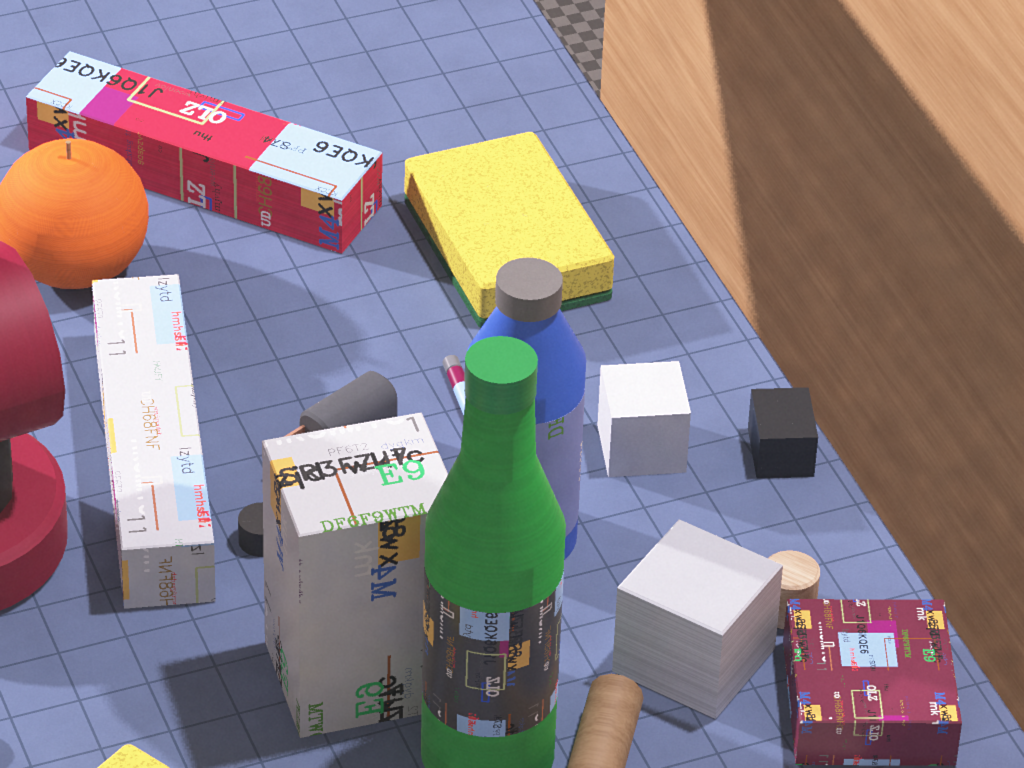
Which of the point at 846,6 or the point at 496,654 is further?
the point at 846,6

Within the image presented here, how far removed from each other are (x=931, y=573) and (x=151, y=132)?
71.6cm

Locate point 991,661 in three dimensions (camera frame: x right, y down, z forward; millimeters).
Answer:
(296, 171, 2598)

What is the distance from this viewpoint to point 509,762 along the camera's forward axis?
184.6 cm

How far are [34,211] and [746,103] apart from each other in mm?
812

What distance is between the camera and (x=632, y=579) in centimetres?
189.0

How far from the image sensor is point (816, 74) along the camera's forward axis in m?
2.653

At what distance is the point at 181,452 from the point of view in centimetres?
197.0

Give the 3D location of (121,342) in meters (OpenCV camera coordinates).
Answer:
(-0.188, -0.020, 2.029)

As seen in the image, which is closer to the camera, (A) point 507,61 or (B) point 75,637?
(B) point 75,637

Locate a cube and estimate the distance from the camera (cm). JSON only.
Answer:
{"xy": [696, 618], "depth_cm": 187.2}

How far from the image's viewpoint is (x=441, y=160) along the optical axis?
2.160m

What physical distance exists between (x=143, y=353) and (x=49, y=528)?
0.403ft

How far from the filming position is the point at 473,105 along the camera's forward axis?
2.244 m

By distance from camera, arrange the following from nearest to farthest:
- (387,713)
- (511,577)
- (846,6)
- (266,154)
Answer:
(511,577)
(387,713)
(266,154)
(846,6)

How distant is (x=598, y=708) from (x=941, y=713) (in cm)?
15.2

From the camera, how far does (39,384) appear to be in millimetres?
1883

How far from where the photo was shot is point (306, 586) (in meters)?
1.825
